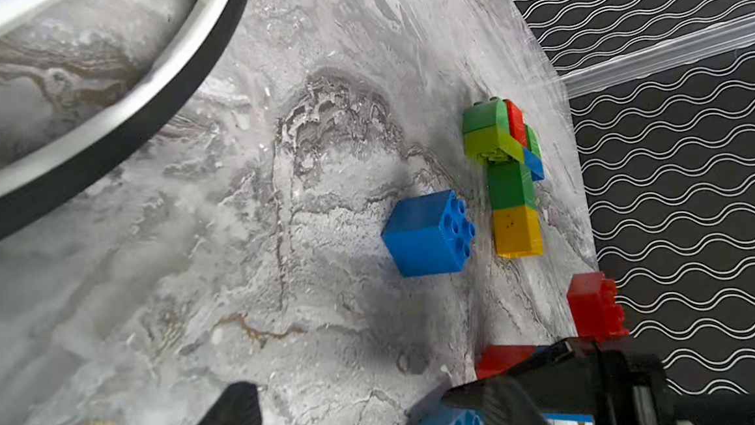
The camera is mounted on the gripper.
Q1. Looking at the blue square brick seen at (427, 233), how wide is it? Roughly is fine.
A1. approximately 0.05 m

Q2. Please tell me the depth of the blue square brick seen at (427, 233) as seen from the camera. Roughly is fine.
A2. approximately 0.24 m

